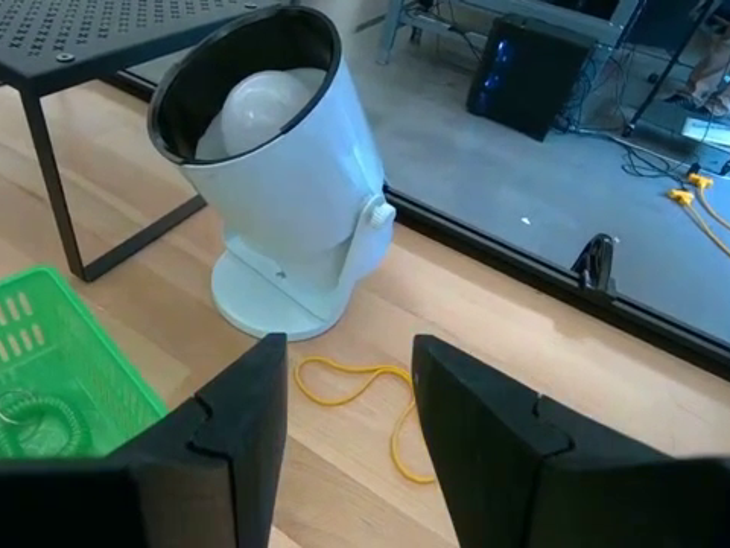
Give the lateral move that would center the gripper on the white container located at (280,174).
A) 2.5cm to the right
B) 2.5cm to the left

B) 2.5cm to the left

would 30cm of forward travel leave the gripper short of the white container
A) No
B) Yes

A) No

on the wrist cam picture how far up or down is the white container from where the fingers aim
Report lengths in cm.

1.5cm up

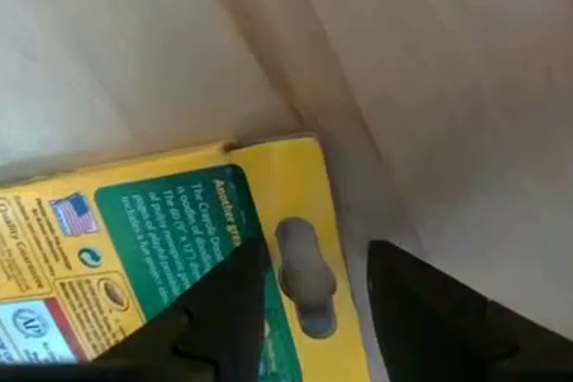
Give the lateral move that would center the gripper on the yellow-green crayon box located at (98,284).
A) 5.4cm to the left
B) 5.4cm to the right

A) 5.4cm to the left

on the wrist cam picture how far up or down is the yellow-green crayon box located at (98,284) from where the fingers aim
Report lengths in cm.

1.2cm down

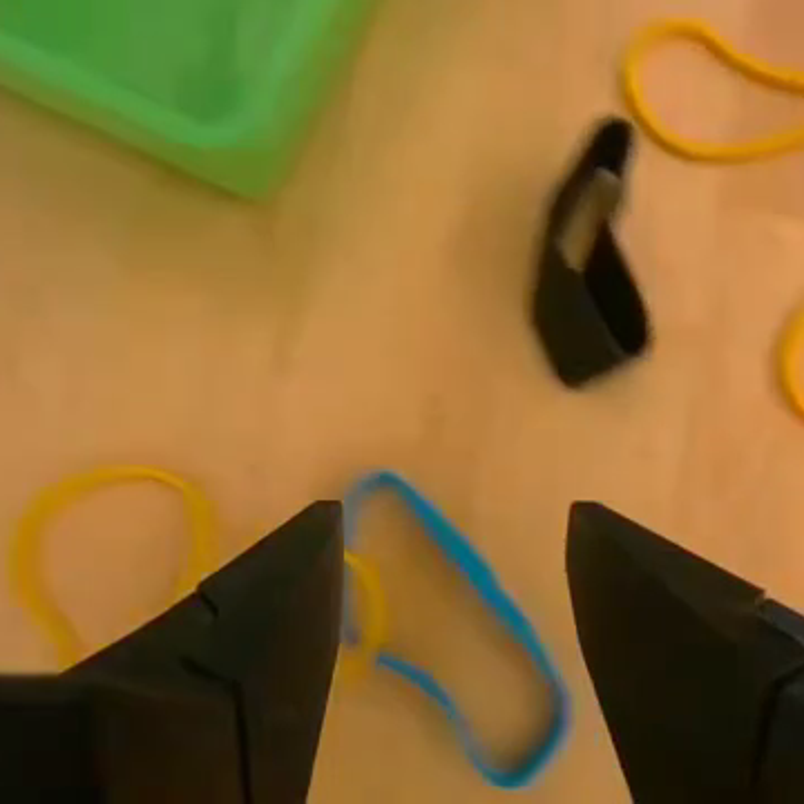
Give the lateral move that would center the gripper on the black clip located at (586,266).
A) 3.5cm to the right
B) 3.5cm to the left

A) 3.5cm to the right

on the wrist cam picture how far up or down is the black clip located at (586,266) from where the fingers aim
A) 3.0cm up
B) 3.0cm down

A) 3.0cm up

